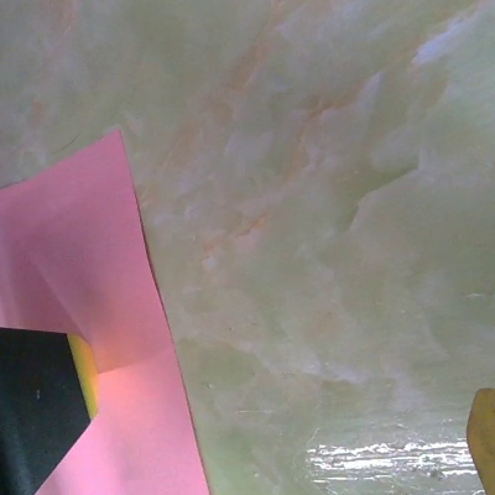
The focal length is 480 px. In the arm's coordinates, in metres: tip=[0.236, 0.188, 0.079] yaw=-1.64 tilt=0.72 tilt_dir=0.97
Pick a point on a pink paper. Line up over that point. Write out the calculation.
Pink paper: at (48, 258)
Spot straight below the gripper: (361, 330)
Error right in the image ≈ -0.155 m
Error up in the image ≈ 0.012 m
Image right, in the arm's axes = (cos(yaw), sin(yaw)) = (cos(-1.64), sin(-1.64)) = (-0.069, -0.998)
Image up, in the arm's axes = (-sin(yaw), cos(yaw)) = (0.998, -0.069)
Move = error right × image right + error up × image up = -0.155 × (-0.069, -0.998) + 0.012 × (0.998, -0.069) = (0.023, 0.154) m
New position = tip + move = (0.236, 0.188) + (0.023, 0.154) = (0.259, 0.342) m
Length of the move = √(0.023² + 0.154²) = 0.156 m
Already lined up (within 0.02 m)? 0.156 ≥ 0.02, so no
